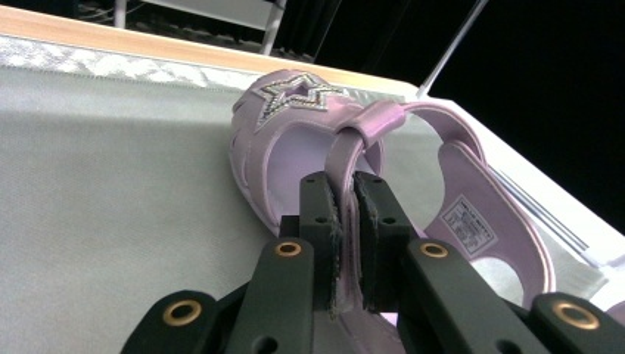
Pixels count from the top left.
* **nearest pick (the strap seen at x=347, y=158, point x=532, y=186):** The strap seen at x=347, y=158
* **distance from camera to point x=403, y=62:** 53 inches
* **sensor-to-point x=373, y=310 distance:** 3 inches
* **farther of point x=165, y=49 and point x=404, y=239:** Point x=165, y=49
